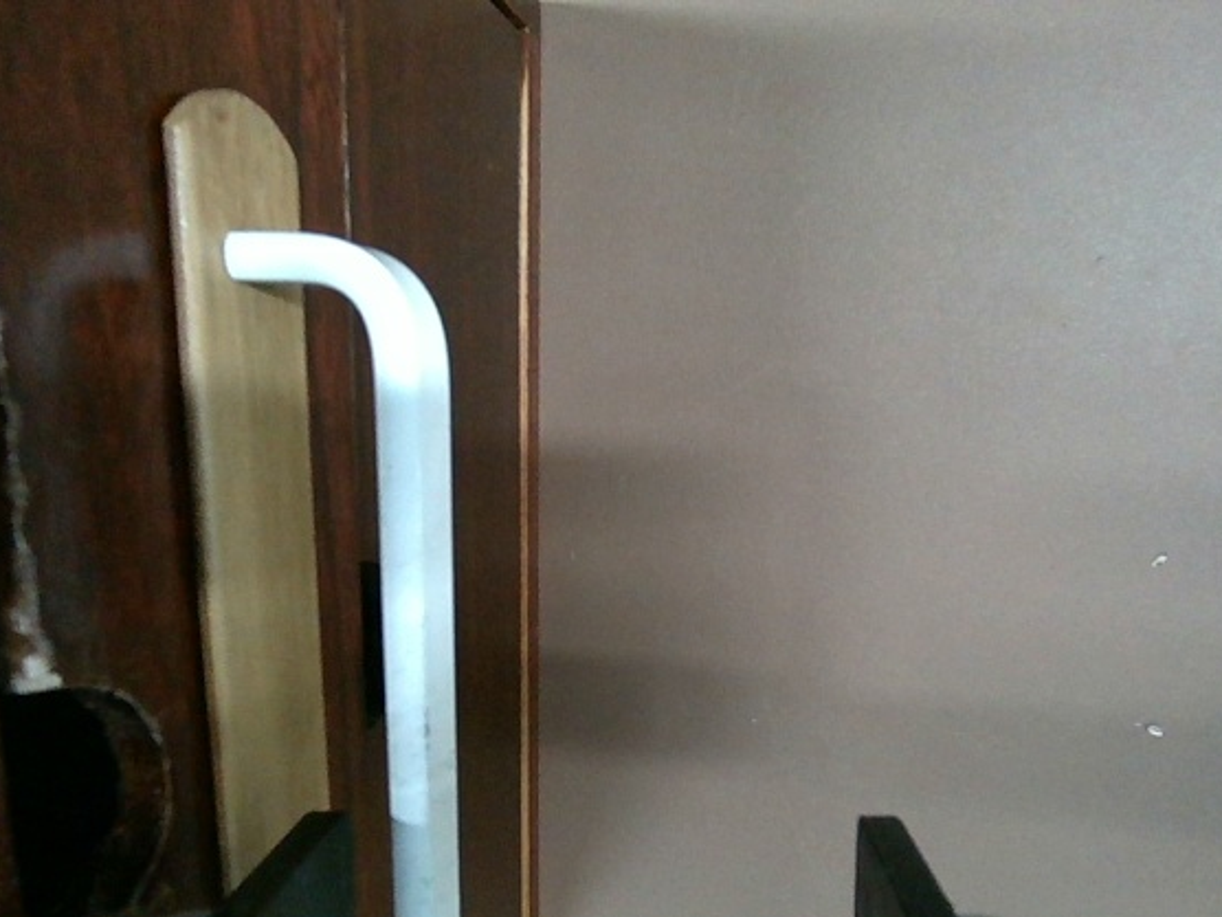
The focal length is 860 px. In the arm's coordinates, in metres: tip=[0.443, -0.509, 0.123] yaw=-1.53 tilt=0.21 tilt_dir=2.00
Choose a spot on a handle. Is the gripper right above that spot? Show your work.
Handle: at (396, 306)
Going straight down, the gripper lands at: (704, 656)
Gap right in the picture ≈ -0.023 m
Gap up in the picture ≈ 0.102 m
Picture right, in the arm's axes = (cos(yaw), sin(yaw)) = (cos(-1.53), sin(-1.53)) = (0.041, -0.999)
Picture up, in the arm's axes = (-sin(yaw), cos(yaw)) = (0.999, 0.041)
Move = gap right * picture right + gap up * picture up = -0.023 * (0.041, -0.999) + 0.102 * (0.999, 0.041) = (0.101, 0.027) m
Goal = tip + move = (0.443, -0.509) + (0.101, 0.027) = (0.544, -0.482) m
Distance to move = sqrt(0.101^2 + 0.027^2) = 0.105 m
Lined up (within 0.02 m)? 0.105 >= 0.02, so no
